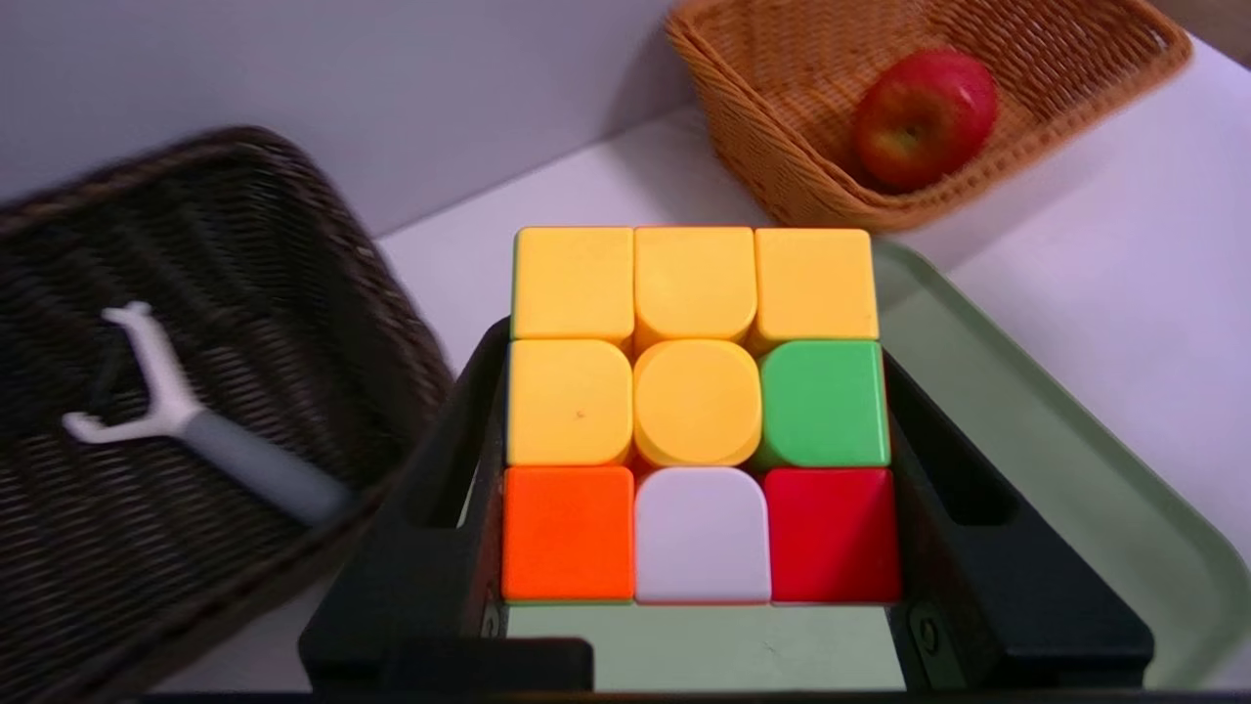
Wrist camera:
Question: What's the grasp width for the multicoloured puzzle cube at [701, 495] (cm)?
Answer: 5.7 cm

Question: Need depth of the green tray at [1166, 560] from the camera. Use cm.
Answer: 31.8 cm

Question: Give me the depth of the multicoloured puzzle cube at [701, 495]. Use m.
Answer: 0.091 m

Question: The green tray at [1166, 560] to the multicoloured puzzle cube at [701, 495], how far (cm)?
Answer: 35.9 cm

